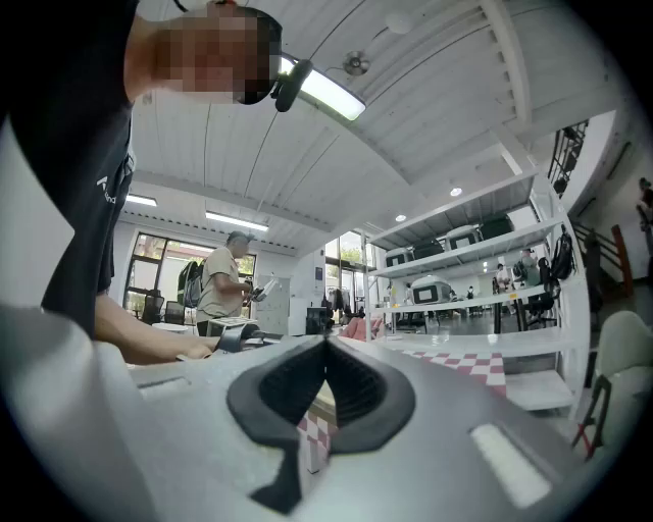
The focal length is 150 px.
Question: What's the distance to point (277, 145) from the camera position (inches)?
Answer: The camera is 71.0in from point (277, 145).

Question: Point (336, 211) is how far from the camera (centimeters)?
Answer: Roughly 342.1cm.

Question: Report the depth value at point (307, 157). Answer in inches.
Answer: 80.1in, roughly.

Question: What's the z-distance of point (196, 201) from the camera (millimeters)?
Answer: 2877mm or so.

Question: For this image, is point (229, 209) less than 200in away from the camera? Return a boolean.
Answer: true

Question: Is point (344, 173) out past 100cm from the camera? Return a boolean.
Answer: true

